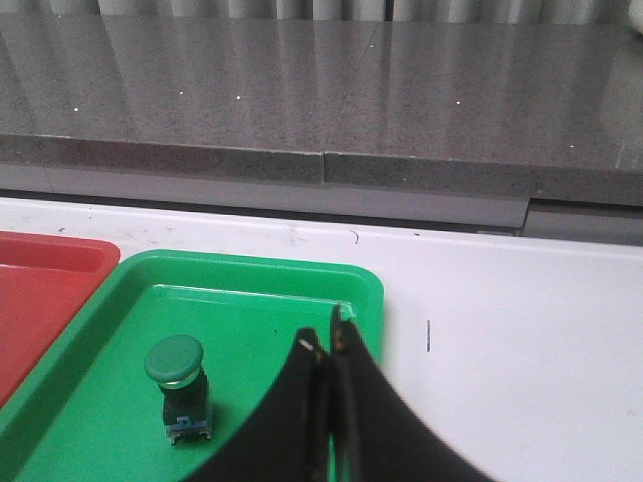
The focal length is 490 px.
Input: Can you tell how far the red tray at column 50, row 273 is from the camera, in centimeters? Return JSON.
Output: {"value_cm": 52.4}
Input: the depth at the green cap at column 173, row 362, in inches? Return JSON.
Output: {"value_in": 12.7}
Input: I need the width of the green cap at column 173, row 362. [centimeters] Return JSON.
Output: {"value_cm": 3.6}
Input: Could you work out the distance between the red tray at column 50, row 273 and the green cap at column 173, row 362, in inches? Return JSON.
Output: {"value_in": 10.9}
